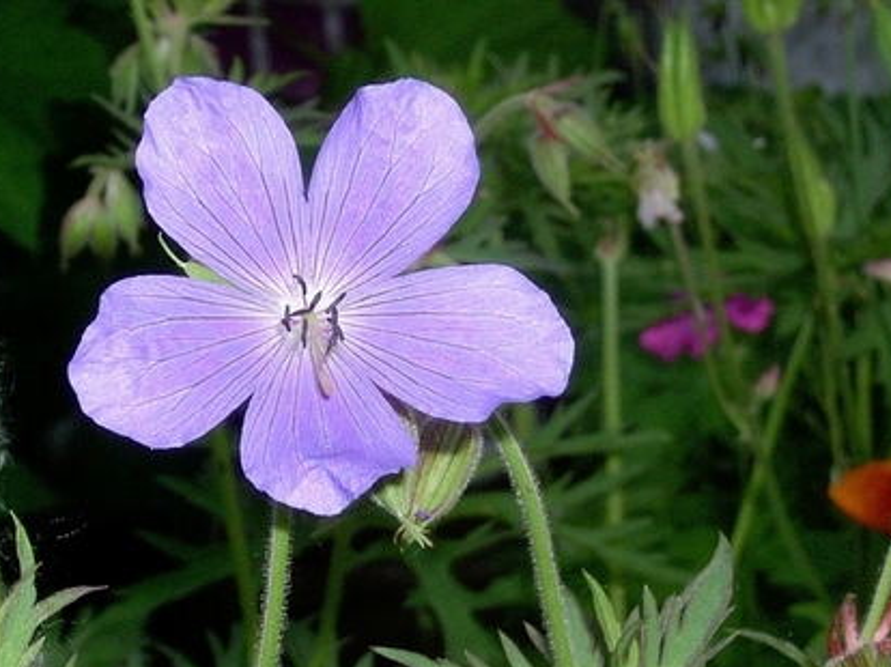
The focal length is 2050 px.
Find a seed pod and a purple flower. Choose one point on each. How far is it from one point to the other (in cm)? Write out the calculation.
Seed pod: at (431, 476), depth ≈ 16.9 cm
Purple flower: at (310, 293), depth ≈ 17.5 cm
Difference across the image ≈ 1.8 cm
Depth difference = 17.5 - 16.9 = 0.6 cm
Total distance = √(difference across the image² + depth difference²) = √(1.8² + 0.6²) = 1.9 cm
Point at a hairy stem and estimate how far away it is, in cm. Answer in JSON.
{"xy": [547, 577], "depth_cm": 16.6}
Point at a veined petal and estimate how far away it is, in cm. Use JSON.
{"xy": [457, 341], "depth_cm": 16.5}
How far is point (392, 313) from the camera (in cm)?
17.1
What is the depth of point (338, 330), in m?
0.17
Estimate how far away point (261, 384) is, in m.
0.17
